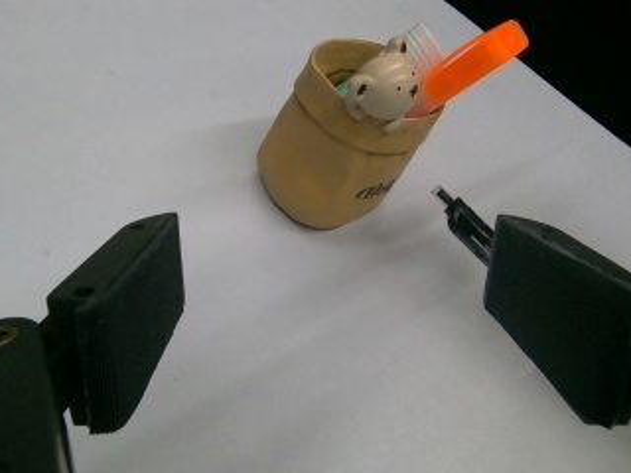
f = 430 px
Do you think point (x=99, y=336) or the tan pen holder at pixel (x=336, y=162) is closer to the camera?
Point (x=99, y=336)

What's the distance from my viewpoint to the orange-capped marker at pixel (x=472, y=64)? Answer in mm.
182mm

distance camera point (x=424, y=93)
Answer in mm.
201mm

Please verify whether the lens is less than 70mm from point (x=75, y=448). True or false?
False

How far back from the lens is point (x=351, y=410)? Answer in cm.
18.4cm

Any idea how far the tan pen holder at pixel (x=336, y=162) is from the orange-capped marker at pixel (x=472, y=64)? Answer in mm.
72mm

